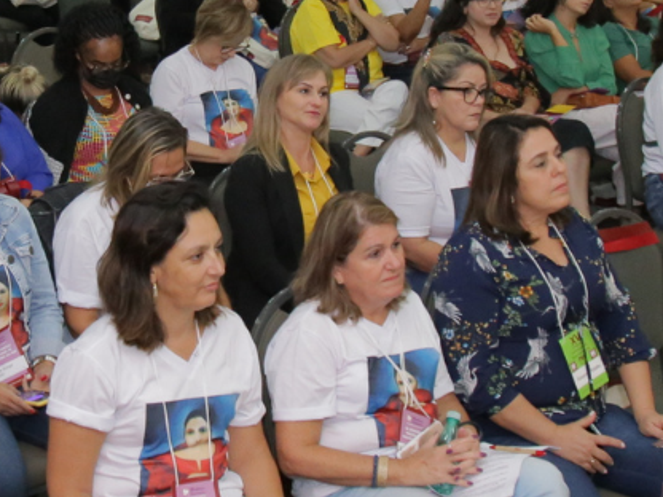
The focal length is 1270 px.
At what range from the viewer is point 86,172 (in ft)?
14.2

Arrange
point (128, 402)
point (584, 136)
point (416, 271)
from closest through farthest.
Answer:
point (128, 402) → point (416, 271) → point (584, 136)

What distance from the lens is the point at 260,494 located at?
2.55 m

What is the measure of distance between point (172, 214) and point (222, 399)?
377 millimetres

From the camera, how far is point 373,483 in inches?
103

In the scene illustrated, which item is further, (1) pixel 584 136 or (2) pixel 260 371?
(1) pixel 584 136

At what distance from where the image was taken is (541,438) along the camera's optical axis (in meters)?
2.87

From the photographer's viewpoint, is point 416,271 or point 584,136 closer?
point 416,271

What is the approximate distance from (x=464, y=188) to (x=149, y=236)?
1.69 meters

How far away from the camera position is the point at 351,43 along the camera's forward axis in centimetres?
538

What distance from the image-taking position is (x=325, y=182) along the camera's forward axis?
12.4 ft

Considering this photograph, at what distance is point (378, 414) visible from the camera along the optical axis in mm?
2726

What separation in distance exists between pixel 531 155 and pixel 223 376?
3.12ft

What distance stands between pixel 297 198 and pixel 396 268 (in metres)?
1.03

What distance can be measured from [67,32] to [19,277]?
1.41 m

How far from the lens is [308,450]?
8.60 ft

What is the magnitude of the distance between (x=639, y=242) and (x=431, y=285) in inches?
28.9

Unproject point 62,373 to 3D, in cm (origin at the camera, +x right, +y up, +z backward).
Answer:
(-50, -23, -235)

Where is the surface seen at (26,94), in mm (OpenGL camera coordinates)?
(-1143, 576, -4728)

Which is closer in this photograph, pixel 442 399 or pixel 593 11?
pixel 442 399

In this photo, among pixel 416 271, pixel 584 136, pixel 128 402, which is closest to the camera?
pixel 128 402

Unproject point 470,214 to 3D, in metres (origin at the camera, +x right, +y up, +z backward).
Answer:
(0.33, 0.08, -3.03)

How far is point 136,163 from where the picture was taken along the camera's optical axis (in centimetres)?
328
